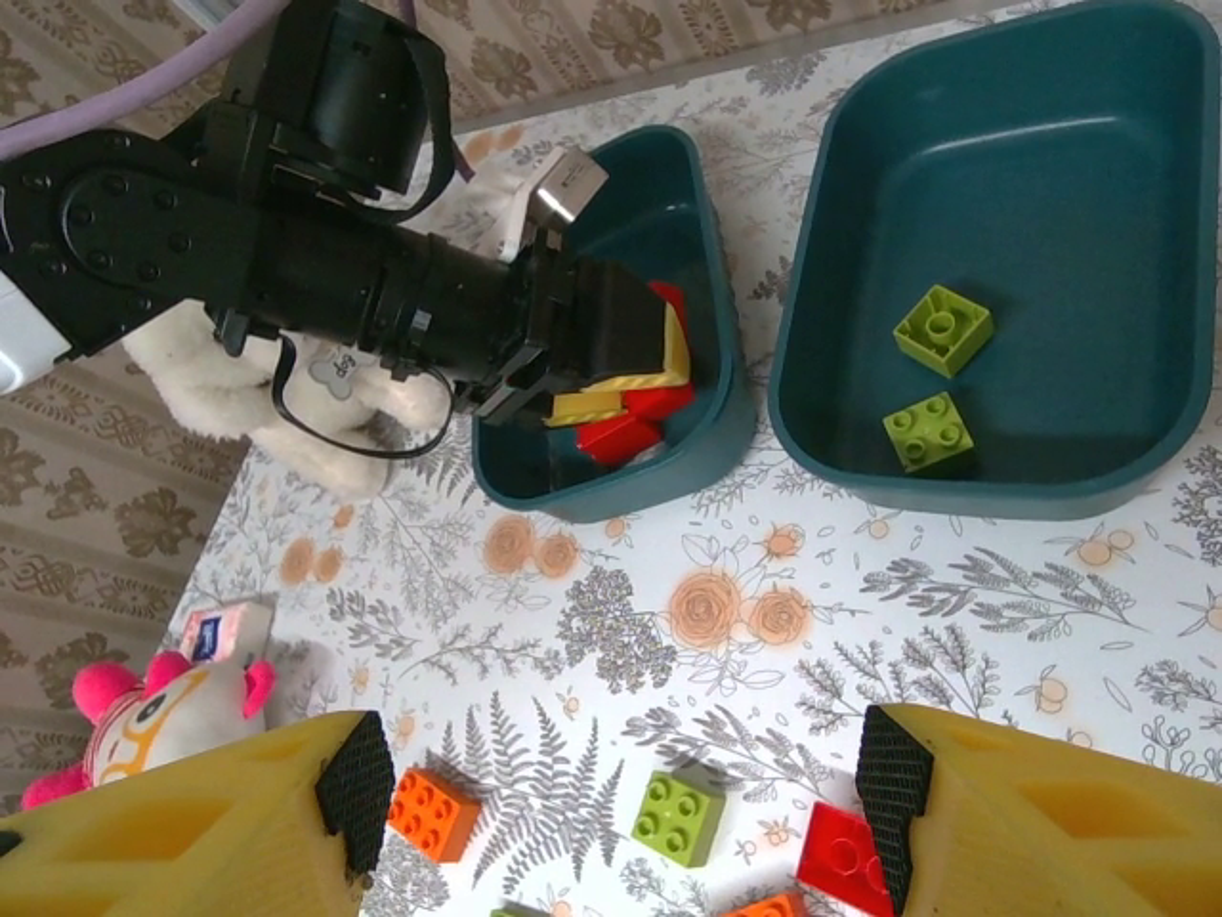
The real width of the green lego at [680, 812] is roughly 3.6 centimetres.
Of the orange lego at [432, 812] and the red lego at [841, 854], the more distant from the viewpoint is the orange lego.
